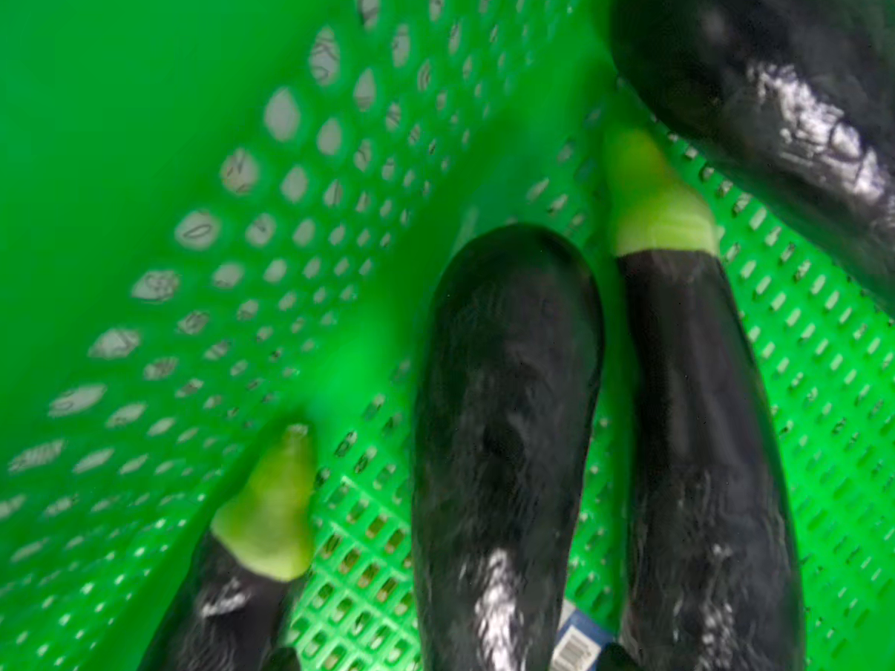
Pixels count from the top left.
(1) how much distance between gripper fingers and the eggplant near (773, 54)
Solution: 12.6 centimetres.
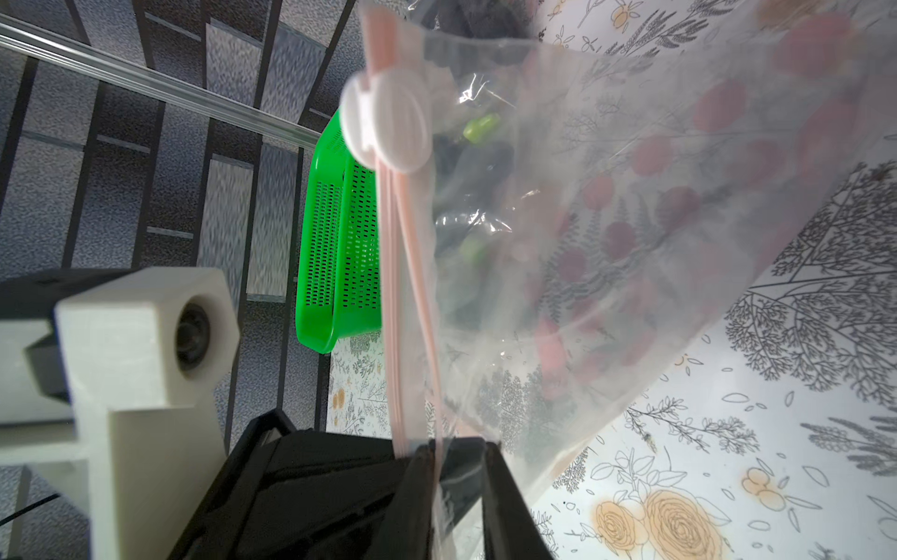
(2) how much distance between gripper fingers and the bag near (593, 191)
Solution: 19.3 centimetres.
